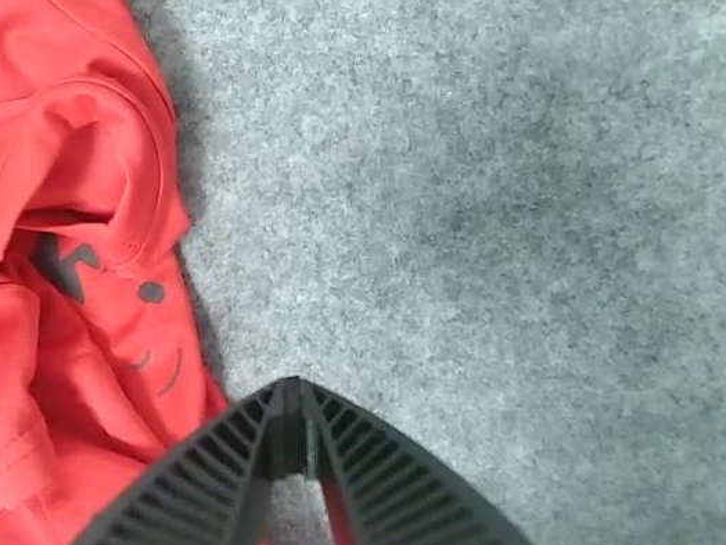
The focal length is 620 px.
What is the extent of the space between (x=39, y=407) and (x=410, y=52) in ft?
0.584

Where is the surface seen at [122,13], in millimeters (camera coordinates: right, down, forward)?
(-83, -89, 215)

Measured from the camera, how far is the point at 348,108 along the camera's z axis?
23.2 cm

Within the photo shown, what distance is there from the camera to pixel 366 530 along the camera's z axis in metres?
0.084

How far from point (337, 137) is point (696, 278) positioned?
0.133 metres

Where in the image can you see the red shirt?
(22, 232)

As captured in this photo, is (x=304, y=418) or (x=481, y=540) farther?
(x=304, y=418)

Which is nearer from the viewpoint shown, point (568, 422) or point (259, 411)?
point (259, 411)

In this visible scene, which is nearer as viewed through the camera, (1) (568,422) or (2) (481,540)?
(2) (481,540)

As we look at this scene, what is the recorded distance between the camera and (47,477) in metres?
0.188

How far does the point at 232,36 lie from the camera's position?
0.239m

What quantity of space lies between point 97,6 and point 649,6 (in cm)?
18.7

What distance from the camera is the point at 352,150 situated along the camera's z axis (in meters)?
0.231

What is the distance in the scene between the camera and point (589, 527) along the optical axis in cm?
21.2

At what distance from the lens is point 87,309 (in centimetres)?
21.8

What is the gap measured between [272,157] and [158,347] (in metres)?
0.081

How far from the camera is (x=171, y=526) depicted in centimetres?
8.4

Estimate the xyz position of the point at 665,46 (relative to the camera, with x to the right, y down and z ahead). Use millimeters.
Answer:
(103, -77, 219)
